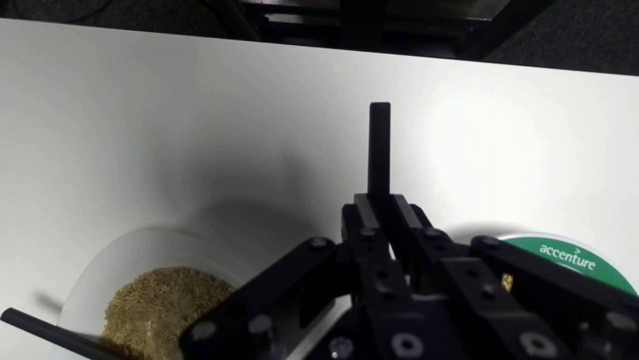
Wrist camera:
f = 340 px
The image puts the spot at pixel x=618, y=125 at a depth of 28 cm.
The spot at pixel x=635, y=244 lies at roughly 28 cm from the camera.
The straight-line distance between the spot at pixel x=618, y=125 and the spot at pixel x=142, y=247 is 42 cm.
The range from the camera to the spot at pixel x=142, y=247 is 30 cm.
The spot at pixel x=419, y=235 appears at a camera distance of 12 cm.
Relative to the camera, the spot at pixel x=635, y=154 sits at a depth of 28 cm.
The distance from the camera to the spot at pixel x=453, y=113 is 30 cm.
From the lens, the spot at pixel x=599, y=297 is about 9 cm away.
